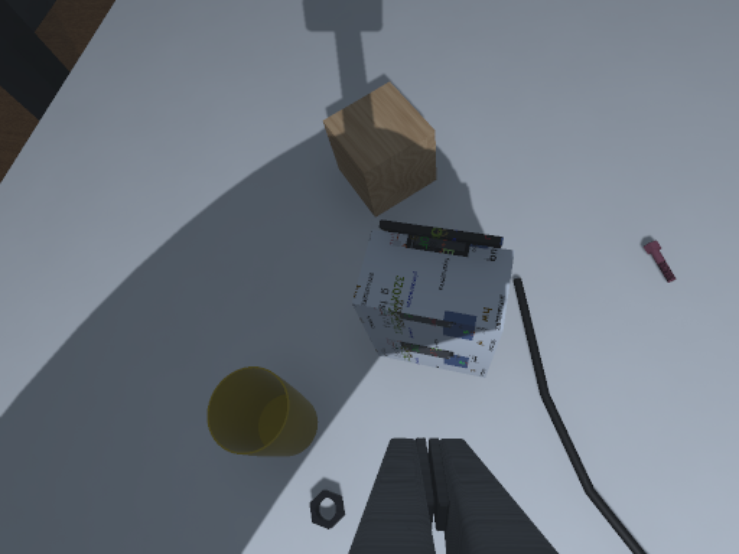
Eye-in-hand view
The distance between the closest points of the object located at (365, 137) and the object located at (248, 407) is 147 millimetres.
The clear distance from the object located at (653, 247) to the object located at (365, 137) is 159 millimetres.
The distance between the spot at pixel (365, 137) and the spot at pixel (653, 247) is 215 millimetres.
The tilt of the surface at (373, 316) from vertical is 0°.
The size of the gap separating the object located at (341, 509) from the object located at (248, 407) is 28 millimetres.
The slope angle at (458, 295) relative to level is 0°.
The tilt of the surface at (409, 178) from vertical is 0°.
